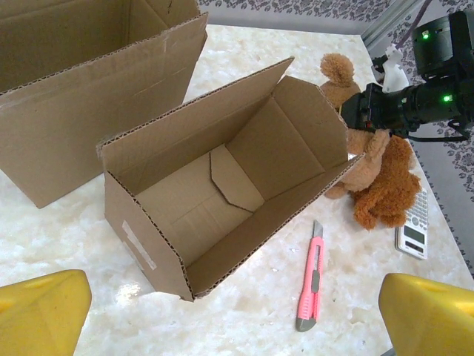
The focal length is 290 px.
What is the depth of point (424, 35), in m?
0.368
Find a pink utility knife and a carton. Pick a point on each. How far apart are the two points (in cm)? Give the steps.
Pink utility knife: at (308, 307), depth: about 46.9 cm
Carton: at (94, 68), depth: about 23.3 cm
Gap across the image: about 37.7 cm
Depth gap = 46.9 - 23.3 = 23.6 cm
Straight-line distance = sqrt(gap across the image^2 + depth gap^2) = sqrt(37.7^2 + 23.6^2) = 44.5 cm
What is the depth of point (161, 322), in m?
0.396
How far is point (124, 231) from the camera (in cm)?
33.1
